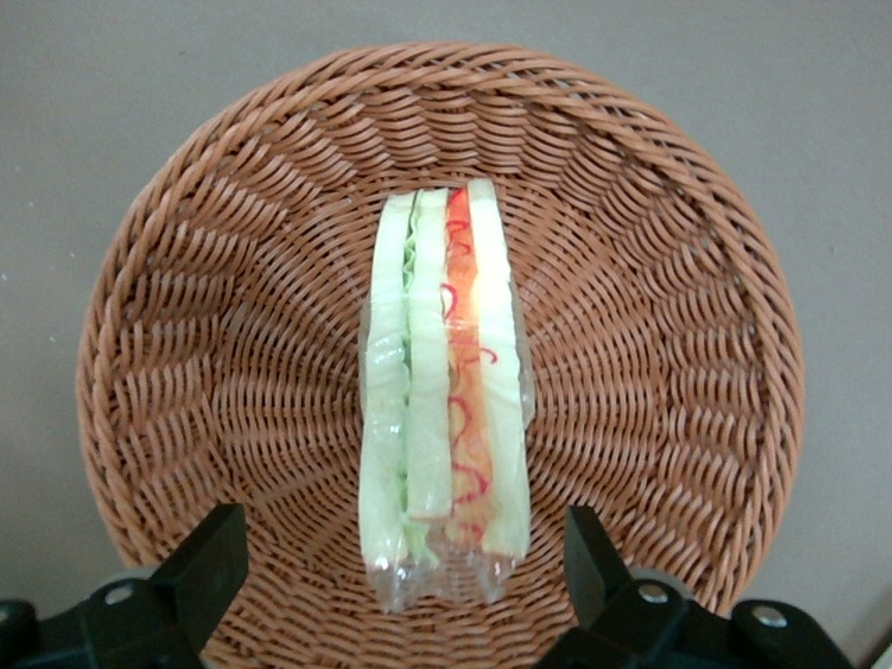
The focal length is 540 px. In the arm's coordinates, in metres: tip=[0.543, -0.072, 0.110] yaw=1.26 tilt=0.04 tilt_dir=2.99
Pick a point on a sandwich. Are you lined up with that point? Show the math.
Sandwich: pixel (442, 377)
Where the gripper would land: (409, 514)
Offset right in the image ≈ 0.010 m
Offset up in the image ≈ 0.041 m
Image right, in the arm's axes = (cos(yaw), sin(yaw)) = (cos(1.26), sin(1.26)) = (0.306, 0.952)
Image up, in the arm's axes = (-sin(yaw), cos(yaw)) = (-0.952, 0.306)
Move = offset right · image right + offset up · image up = 0.010 · (0.306, 0.952) + 0.041 · (-0.952, 0.306) = (-0.036, 0.022) m
Target = tip + move = (0.543, -0.072) + (-0.036, 0.022) = (0.507, -0.050) m
Distance to move = √((-0.036)² + 0.022²) = 0.042 m
Lined up (within 0.02 m)? 0.042 ≥ 0.02, so no
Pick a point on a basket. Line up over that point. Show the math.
Basket: pixel (668, 361)
Where the gripper would land: (409, 514)
Offset right in the image ≈ 0.116 m
Offset up in the image ≈ 0.030 m
Image right, in the arm's axes = (cos(yaw), sin(yaw)) = (cos(1.26), sin(1.26)) = (0.306, 0.952)
Image up, in the arm's axes = (-sin(yaw), cos(yaw)) = (-0.952, 0.306)
Move = offset right · image right + offset up · image up = 0.116 · (0.306, 0.952) + 0.030 · (-0.952, 0.306) = (0.007, 0.120) m
Target = tip + move = (0.543, -0.072) + (0.007, 0.120) = (0.550, 0.048) m
Distance to move = √(0.007² + 0.120²) = 0.120 m
Already lined up (within 0.02 m)? 0.120 ≥ 0.02, so no
